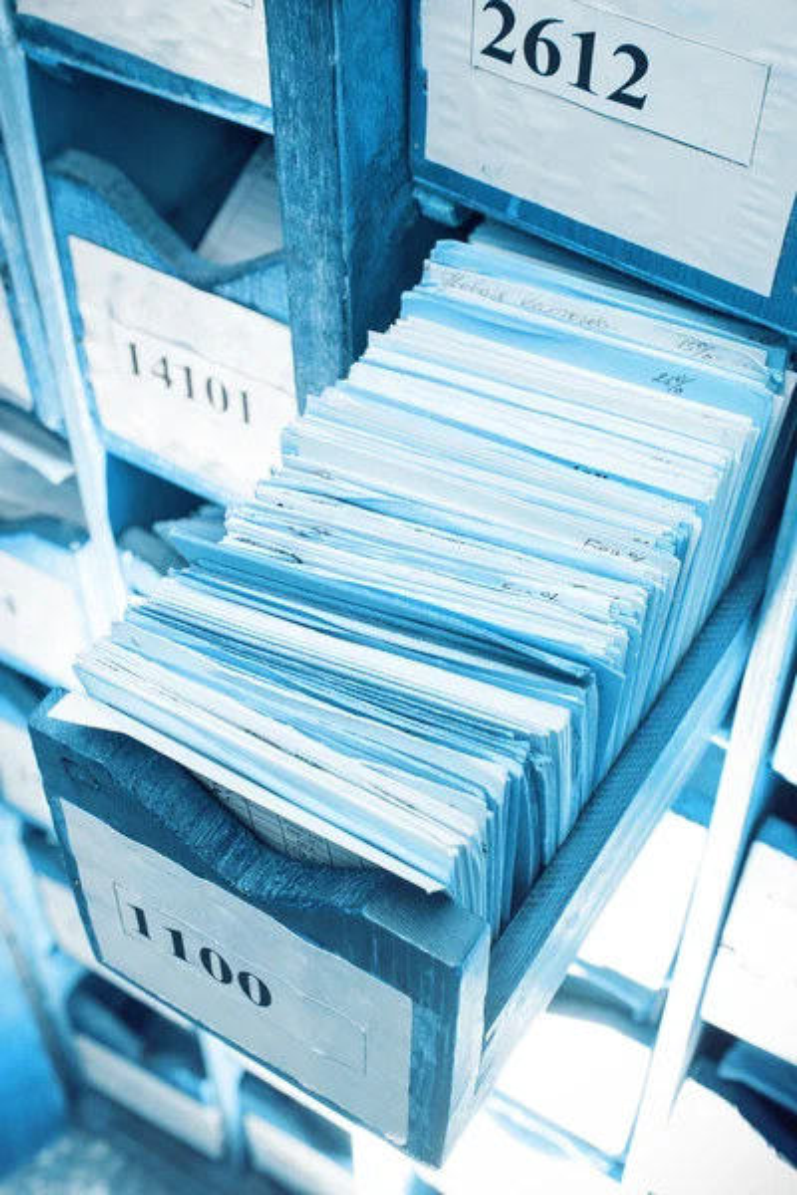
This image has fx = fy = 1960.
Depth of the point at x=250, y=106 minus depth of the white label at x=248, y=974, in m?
Around 0.137 m
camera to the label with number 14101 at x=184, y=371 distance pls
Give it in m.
Around 1.014 m
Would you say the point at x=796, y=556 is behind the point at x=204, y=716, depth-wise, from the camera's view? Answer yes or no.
Yes
